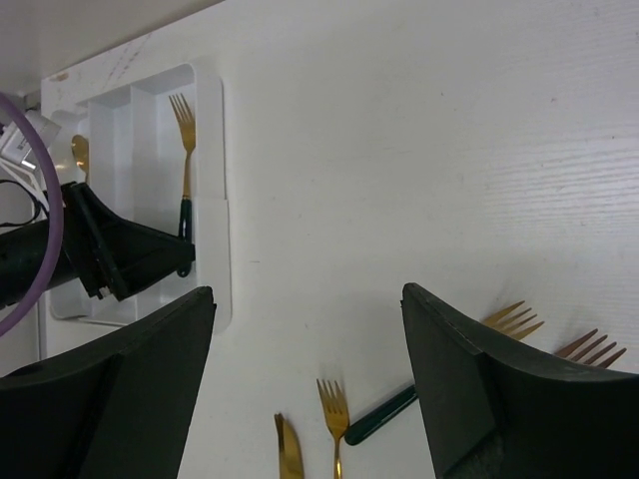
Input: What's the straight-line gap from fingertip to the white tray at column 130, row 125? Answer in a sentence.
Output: The white tray at column 130, row 125 lies roughly 43.1 centimeters from the fingertips.
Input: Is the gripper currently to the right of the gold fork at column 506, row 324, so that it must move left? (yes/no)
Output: No.
